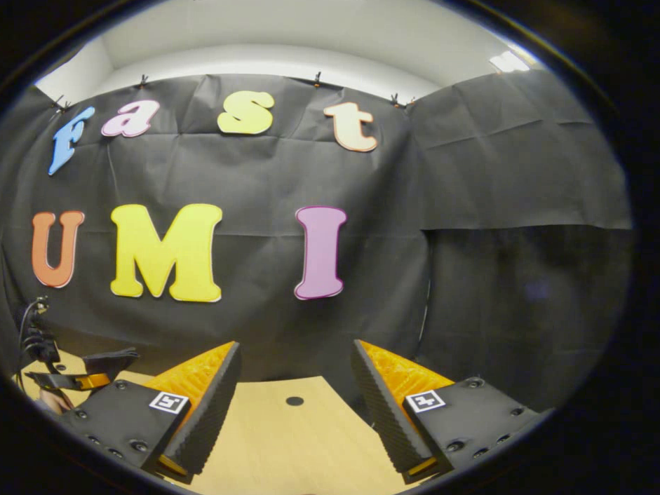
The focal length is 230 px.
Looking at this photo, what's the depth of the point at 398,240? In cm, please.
roughly 87.5 cm

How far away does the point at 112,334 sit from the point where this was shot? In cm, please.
roughly 43.1 cm

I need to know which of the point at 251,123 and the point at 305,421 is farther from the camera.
the point at 251,123

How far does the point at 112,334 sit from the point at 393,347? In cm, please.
roughly 107.8 cm

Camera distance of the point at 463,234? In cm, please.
roughly 78.5 cm

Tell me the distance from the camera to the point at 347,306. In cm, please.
roughly 78.2 cm

